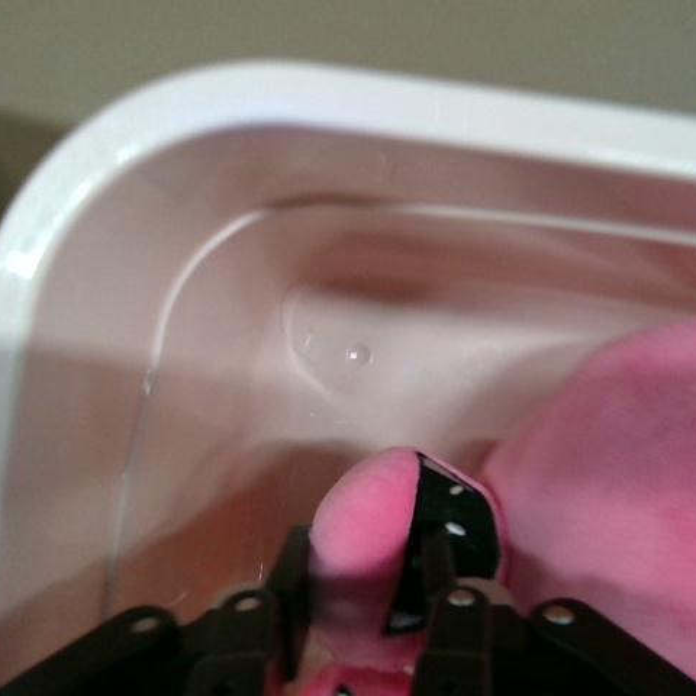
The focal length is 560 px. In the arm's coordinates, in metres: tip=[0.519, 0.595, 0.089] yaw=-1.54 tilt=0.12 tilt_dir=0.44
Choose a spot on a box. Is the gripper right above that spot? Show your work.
Box: at (276, 271)
Where the gripper would land: (369, 554)
Offset right in the image ≈ -0.036 m
Offset up in the image ≈ 0.089 m
Image right, in the arm's axes = (cos(yaw), sin(yaw)) = (cos(-1.54), sin(-1.54)) = (0.031, -1.000)
Image up, in the arm's axes = (-sin(yaw), cos(yaw)) = (1.000, 0.031)
Move = offset right * image right + offset up * image up = -0.036 * (0.031, -1.000) + 0.089 * (1.000, 0.031) = (0.088, 0.039) m
New position = tip + move = (0.519, 0.595) + (0.088, 0.039) = (0.607, 0.634) m
Distance to move = sqrt(0.088^2 + 0.039^2) = 0.096 m
Lined up (within 0.02 m)? 0.096 >= 0.02, so no
